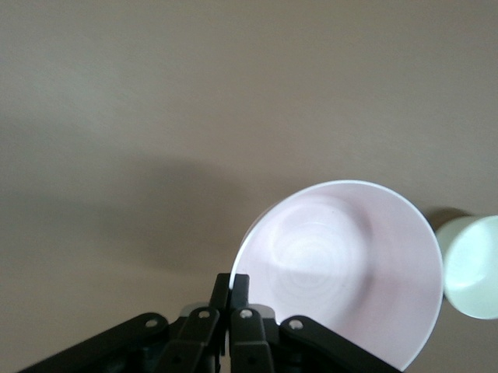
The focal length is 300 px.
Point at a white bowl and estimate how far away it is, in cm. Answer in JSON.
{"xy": [474, 267], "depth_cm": 35.8}
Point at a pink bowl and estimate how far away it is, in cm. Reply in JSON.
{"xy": [342, 272], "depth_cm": 20.1}
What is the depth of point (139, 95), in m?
0.31
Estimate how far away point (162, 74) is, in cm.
30.7
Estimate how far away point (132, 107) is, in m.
0.31
